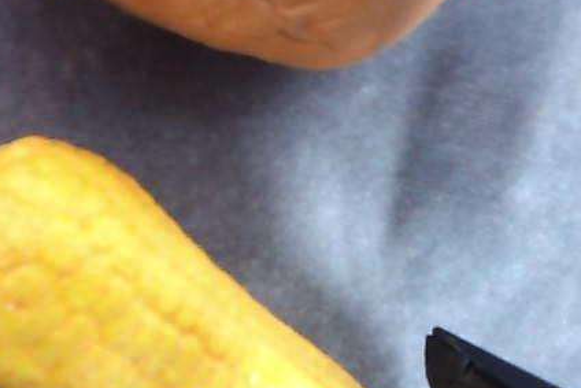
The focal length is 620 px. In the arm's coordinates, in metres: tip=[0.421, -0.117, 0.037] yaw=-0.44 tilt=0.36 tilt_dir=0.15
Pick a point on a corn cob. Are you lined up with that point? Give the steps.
Corn cob: pixel (155, 350)
Going straight down, the gripper lands at: (218, 351)
Offset right in the image ≈ -0.016 m
Offset up in the image ≈ 0.009 m
Image right, in the arm's axes = (cos(yaw), sin(yaw)) = (cos(-0.44), sin(-0.44)) = (0.905, -0.426)
Image up, in the arm's axes = (-sin(yaw), cos(yaw)) = (0.426, 0.905)
Move = offset right × image right + offset up × image up = -0.016 × (0.905, -0.426) + 0.009 × (0.426, 0.905) = (-0.011, 0.015) m
New position = tip + move = (0.421, -0.117) + (-0.011, 0.015) = (0.410, -0.102) m
Distance to move = √((-0.011)² + 0.015²) = 0.019 m
Lined up (within 0.02 m)? 0.019 < 0.02, so yes
